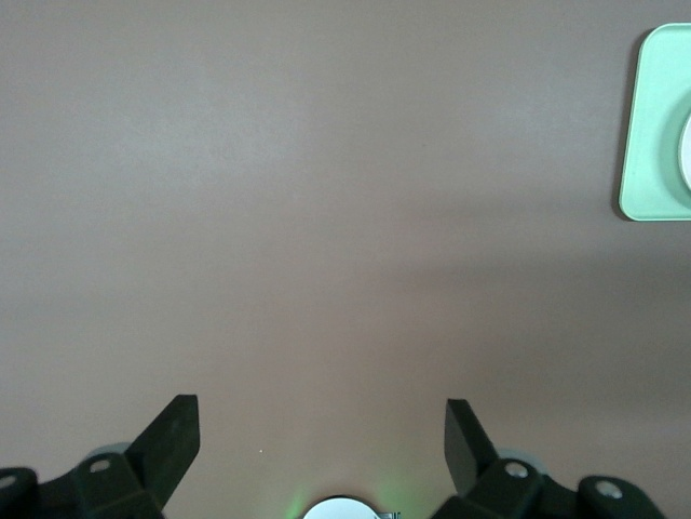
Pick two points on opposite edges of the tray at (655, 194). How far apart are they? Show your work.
Actual size ~ 26.1 cm
Edges: (655, 30), (655, 220)
Size in pixels = 220 - 30 = 190 px
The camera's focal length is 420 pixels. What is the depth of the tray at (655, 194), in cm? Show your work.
Distance from the camera = focal length * actual size / size in pixels = 420 * 26.1 / 190 = 57.7 cm
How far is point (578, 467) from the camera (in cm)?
72.1
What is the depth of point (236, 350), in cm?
66.6
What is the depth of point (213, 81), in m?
0.578
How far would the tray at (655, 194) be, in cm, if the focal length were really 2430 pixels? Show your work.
Distance from the camera = focal length * actual size / size in pixels = 2430 * 26.1 / 190 = 333.8 cm
